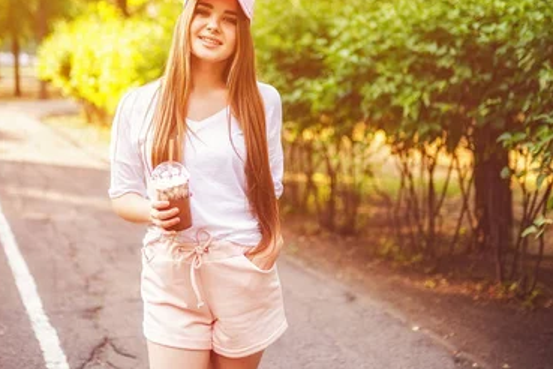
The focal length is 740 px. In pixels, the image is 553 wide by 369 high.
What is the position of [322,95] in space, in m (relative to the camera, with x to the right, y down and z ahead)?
(0.46, -0.89, 7.32)

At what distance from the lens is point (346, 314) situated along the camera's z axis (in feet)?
19.9

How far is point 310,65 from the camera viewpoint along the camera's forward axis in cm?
829

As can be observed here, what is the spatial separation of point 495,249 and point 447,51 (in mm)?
1807

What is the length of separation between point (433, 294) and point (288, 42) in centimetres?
322

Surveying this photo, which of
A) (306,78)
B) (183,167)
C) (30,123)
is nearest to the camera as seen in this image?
(183,167)

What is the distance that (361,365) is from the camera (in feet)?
16.5

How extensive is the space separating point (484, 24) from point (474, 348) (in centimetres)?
240

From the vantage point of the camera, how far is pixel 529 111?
17.2ft

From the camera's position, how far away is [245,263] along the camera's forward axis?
260 cm

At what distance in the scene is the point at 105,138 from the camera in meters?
19.1

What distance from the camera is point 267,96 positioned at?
2.79 m

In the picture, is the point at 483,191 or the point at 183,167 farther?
the point at 483,191

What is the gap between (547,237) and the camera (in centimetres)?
854

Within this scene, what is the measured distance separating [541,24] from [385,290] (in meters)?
2.89

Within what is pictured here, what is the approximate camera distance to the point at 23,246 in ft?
25.3

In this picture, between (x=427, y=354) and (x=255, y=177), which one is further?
(x=427, y=354)

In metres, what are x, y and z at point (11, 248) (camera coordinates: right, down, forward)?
(-2.75, 0.66, 7.62)

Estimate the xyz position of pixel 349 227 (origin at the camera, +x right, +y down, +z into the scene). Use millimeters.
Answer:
(861, 499, 8704)

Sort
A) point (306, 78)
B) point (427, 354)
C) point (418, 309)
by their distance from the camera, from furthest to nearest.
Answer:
point (306, 78) → point (418, 309) → point (427, 354)

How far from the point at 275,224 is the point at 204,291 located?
36cm

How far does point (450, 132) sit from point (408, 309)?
1.51 metres

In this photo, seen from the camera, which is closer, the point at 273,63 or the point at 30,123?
the point at 273,63
